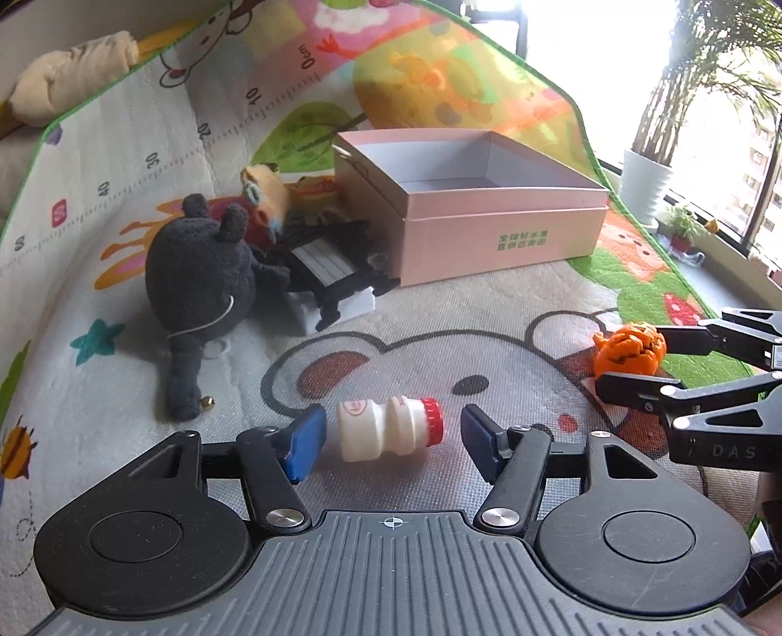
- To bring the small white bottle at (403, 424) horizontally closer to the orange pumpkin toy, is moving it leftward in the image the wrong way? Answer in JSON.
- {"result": "yes"}
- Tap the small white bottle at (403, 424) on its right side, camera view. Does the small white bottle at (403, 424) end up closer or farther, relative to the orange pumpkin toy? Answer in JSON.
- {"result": "farther"}
